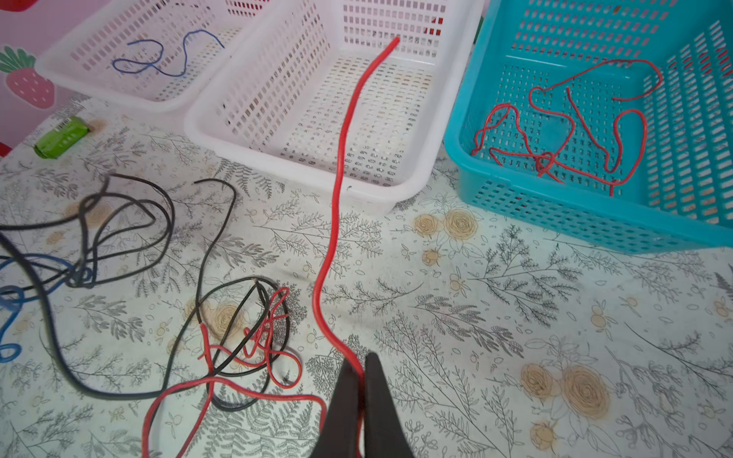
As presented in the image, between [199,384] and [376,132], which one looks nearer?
[199,384]

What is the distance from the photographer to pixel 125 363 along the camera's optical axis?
0.274 m

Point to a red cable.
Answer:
[337,190]

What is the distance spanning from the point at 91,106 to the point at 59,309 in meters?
0.356

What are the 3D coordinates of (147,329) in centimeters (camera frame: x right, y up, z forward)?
(-24.0, -11.2, 28.8)

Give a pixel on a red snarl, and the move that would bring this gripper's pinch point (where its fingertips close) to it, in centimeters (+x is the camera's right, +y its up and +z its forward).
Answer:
(254,341), offset (-11.3, -6.7, 17.8)

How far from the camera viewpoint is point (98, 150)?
16.33 inches

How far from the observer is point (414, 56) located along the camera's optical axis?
42.5cm

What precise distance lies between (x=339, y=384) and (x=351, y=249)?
0.761 ft

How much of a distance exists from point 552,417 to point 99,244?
1.791 feet

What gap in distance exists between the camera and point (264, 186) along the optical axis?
358 mm

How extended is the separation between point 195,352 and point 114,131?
1.296 feet

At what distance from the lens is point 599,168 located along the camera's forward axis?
32.4 cm

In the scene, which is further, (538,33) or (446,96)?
(538,33)

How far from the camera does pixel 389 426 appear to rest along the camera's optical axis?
2.44 inches

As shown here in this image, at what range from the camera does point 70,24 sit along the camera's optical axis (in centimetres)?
50.3

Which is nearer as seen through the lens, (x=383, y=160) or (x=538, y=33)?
(x=383, y=160)

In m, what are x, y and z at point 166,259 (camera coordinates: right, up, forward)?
(-0.246, -0.043, 0.322)

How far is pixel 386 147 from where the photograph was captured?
362 mm
